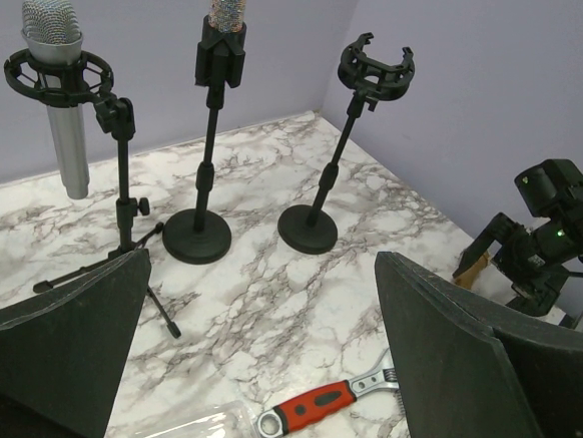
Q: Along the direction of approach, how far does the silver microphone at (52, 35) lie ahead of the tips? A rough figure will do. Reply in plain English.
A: The forward offset of the silver microphone at (52, 35) from the gripper's fingertips along the gripper's axis is 26 centimeters.
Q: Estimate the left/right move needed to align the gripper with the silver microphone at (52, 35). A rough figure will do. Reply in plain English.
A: The off-center distance of the silver microphone at (52, 35) from the gripper centerline is 20 centimeters left.
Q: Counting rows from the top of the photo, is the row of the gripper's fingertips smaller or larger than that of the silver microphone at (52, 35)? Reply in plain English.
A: The row number is larger for the gripper's fingertips.
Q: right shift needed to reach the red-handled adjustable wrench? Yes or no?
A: Yes
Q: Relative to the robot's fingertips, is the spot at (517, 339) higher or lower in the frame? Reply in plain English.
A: The spot at (517, 339) is lower in the frame.
